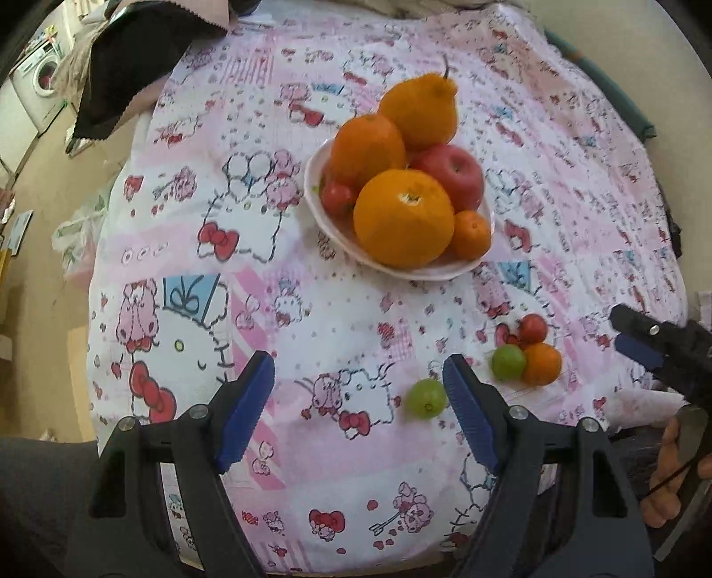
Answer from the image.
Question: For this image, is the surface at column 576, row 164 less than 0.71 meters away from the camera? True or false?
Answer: True

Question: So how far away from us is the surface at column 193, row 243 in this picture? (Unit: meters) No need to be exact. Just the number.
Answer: 0.21

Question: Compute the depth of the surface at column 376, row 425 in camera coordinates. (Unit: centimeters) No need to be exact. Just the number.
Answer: 19

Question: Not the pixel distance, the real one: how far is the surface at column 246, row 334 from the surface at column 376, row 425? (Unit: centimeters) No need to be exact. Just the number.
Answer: 12

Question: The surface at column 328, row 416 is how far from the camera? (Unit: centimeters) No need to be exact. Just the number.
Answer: 18

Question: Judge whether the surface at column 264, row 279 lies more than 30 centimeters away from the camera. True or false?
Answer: False

